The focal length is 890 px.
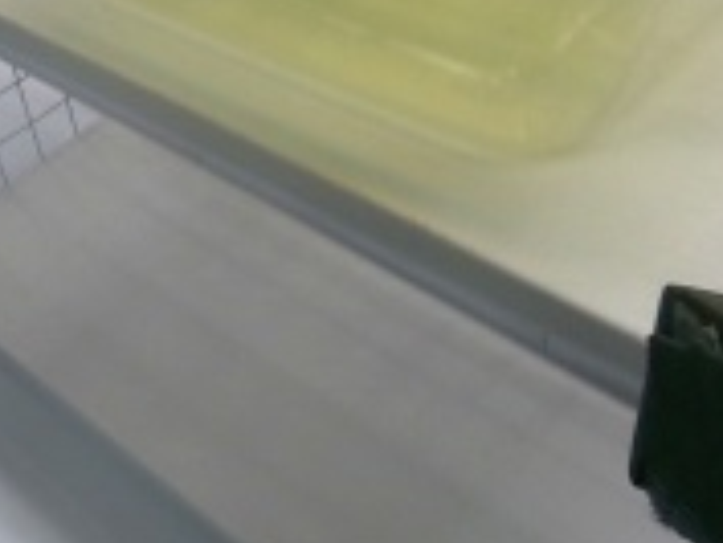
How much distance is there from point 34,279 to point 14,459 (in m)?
0.09

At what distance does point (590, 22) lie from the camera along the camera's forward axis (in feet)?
0.49

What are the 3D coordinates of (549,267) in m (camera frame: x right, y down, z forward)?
(0.028, -0.001, 0.147)

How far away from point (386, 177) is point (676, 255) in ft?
0.15

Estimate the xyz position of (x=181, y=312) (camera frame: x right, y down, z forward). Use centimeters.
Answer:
(-7.7, 1.8, 37.8)

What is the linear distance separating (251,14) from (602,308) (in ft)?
0.30

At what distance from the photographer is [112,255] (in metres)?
0.40

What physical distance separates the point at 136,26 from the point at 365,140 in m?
0.06

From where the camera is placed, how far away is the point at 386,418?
1.134 feet

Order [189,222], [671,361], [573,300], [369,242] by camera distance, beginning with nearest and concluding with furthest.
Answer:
[671,361], [573,300], [369,242], [189,222]

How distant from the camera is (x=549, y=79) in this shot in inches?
6.32

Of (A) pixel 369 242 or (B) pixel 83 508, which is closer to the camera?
(A) pixel 369 242

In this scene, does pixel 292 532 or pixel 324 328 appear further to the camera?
pixel 324 328

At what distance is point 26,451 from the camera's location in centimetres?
34.5

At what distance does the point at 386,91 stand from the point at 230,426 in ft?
0.65

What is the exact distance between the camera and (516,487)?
0.33 meters

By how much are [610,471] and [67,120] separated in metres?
0.33

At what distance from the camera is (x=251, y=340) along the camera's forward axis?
1.207 ft

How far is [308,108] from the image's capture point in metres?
0.17

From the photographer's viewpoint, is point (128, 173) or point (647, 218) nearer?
point (647, 218)

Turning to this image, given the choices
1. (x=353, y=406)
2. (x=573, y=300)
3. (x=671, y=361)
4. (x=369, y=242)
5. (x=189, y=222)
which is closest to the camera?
(x=671, y=361)

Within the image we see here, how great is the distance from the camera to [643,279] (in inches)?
5.75

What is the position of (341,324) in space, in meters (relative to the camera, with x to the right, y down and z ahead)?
(-0.010, 0.022, 0.376)
